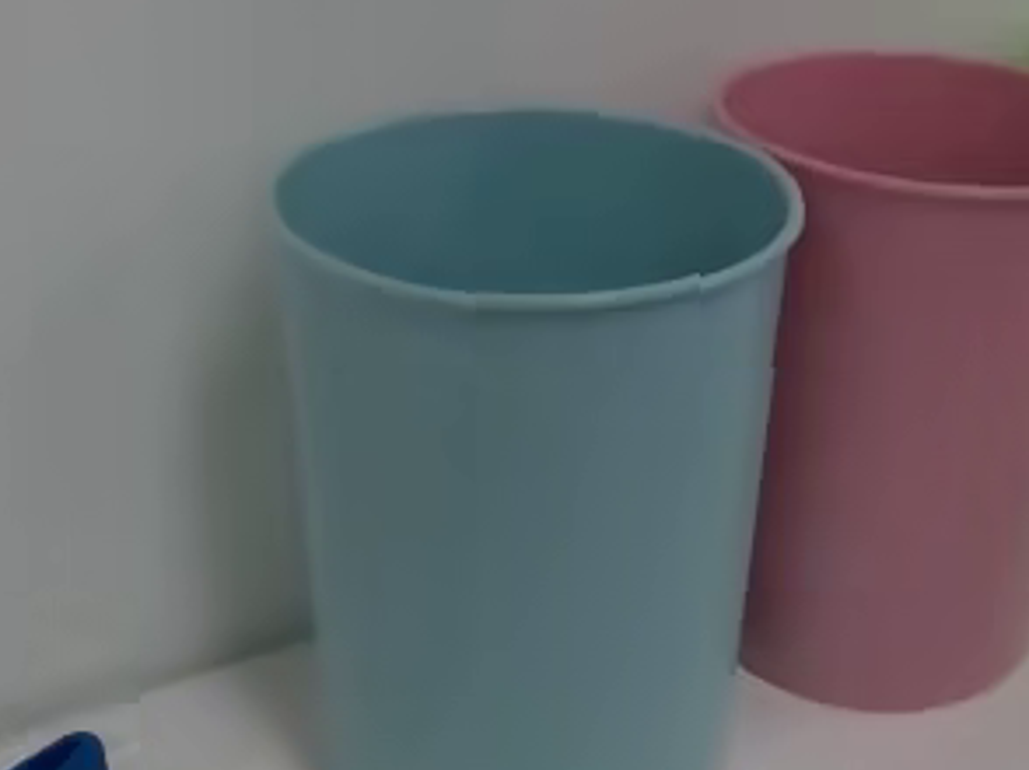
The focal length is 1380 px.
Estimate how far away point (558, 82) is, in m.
0.52
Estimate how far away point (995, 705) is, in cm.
54.8
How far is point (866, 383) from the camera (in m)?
0.47
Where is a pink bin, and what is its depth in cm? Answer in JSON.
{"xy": [950, 292], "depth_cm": 45.1}
